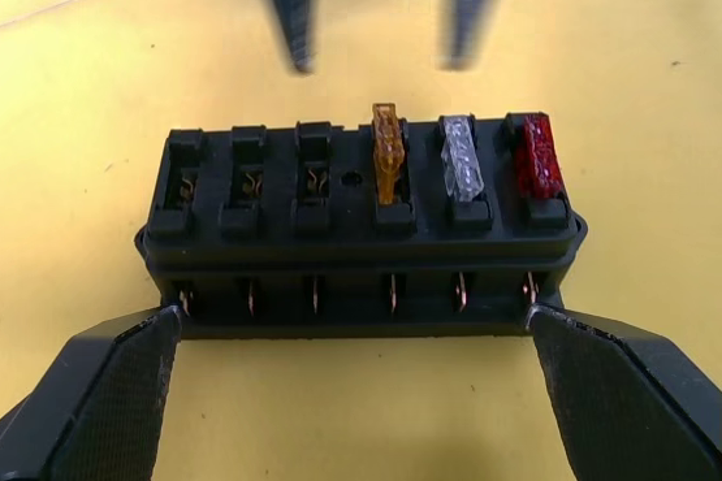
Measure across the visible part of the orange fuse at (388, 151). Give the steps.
Actual size: about 2.2 cm
Opposite edges: (387, 102), (391, 204)
Size in the image = sqrt((391 - 387)^2 + (204 - 102)^2) = 102 px
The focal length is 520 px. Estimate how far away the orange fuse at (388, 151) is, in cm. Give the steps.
Depth = focal length * actual size / size in the image = 520 * 2.2 / 102 = 11.2 cm
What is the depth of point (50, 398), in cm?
6.4
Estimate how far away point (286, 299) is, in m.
0.12
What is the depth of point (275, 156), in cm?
11.9
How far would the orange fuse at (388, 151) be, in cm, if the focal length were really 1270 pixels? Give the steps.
Depth = focal length * actual size / size in the image = 1270 * 2.2 / 102 = 27.4 cm
